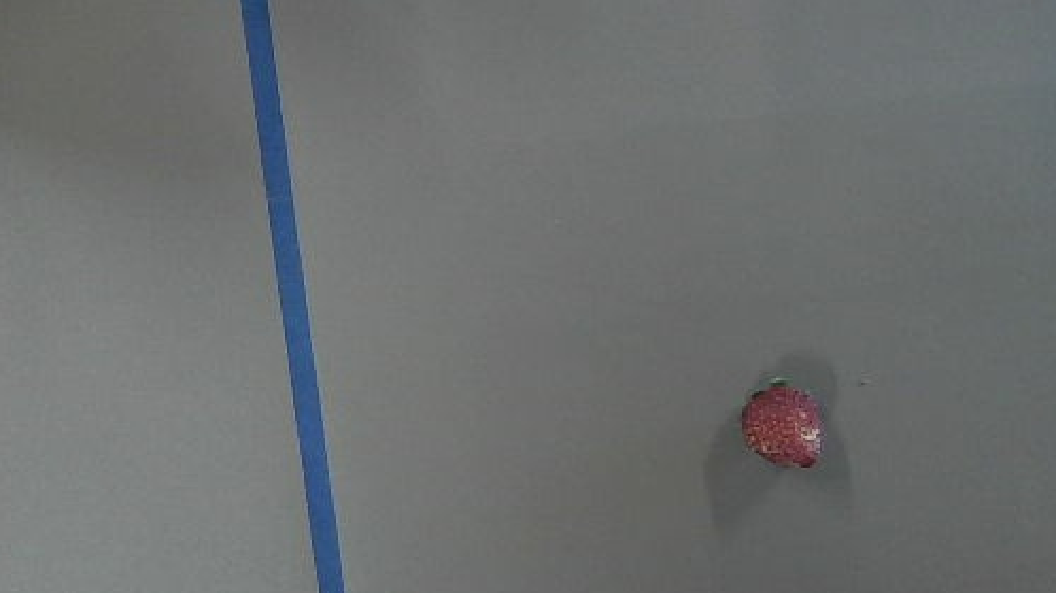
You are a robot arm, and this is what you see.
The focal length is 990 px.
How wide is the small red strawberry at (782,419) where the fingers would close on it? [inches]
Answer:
The width across the small red strawberry at (782,419) works out to 1in.
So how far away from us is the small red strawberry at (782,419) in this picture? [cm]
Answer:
The small red strawberry at (782,419) has a depth from the camera of 37cm.
